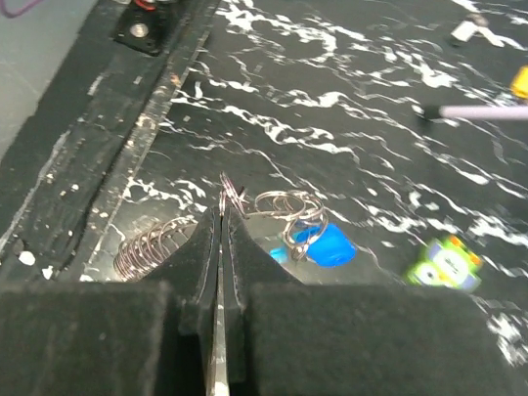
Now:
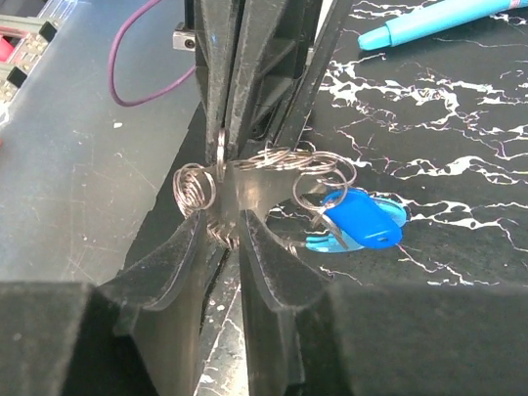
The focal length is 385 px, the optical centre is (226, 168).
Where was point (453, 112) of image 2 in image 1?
[329, 53]
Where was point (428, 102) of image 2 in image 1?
[311, 40]
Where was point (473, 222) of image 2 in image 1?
[332, 147]
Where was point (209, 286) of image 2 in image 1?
[94, 194]
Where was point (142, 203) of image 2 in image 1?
[21, 108]
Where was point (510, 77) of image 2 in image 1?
[376, 30]
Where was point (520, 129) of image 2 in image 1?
[377, 74]
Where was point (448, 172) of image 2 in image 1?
[319, 104]
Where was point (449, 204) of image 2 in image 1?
[316, 131]
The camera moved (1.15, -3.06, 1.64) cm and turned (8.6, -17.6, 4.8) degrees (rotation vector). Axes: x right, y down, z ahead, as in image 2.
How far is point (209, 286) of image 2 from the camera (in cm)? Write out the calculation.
In image 1: (94, 194)
Lens distortion: small
Corrected for the turn = (94, 194) rotated by (-8.6, 17.6, -4.8) degrees = (221, 256)
Shift in y = 256 − 286 = -30 px
Pixels from centre = 256 − 168 = 88 px
Depth = (focal length × move down − pixels from centre × move ahead) / shift = (385 × (-3.06) − 88 × 1.64) / (-30) = (-1178.1 − 144.32) / (-30) = -1322.42 / (-30) = 44.1 cm
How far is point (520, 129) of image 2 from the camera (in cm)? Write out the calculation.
In image 1: (377, 74)
Lens distortion: small
Corrected for the turn = (377, 74) rotated by (-8.6, 17.6, -4.8) degrees = (522, 102)
Shift in y = 102 − 129 = -27 px
Pixels from centre = 102 − 168 = -66 px
Depth = (focal length × move down − pixels from centre × move ahead) / shift = (385 × (-3.06) − (-66) × 1.64) / (-27) = (-1178.1 − (-108.24)) / (-27) = -1069.86 / (-27) = 39.6 cm
